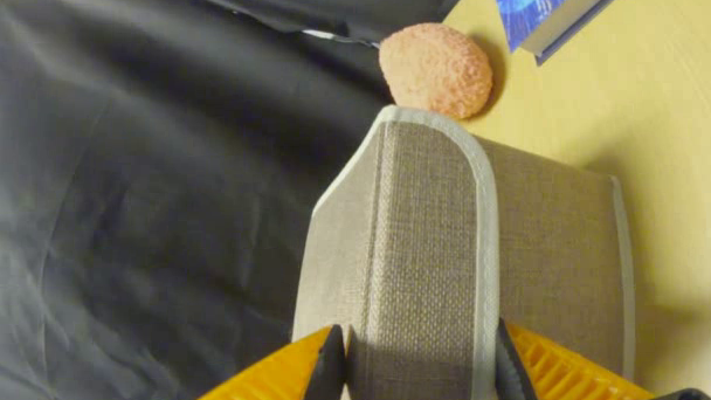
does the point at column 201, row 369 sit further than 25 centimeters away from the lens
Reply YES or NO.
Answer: YES
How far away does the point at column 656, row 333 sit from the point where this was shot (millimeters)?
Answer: 161
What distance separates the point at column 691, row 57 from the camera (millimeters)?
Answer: 153
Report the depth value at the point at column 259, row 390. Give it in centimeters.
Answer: 9.8
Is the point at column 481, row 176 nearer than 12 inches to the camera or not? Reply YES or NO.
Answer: YES
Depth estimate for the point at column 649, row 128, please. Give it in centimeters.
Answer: 18.9
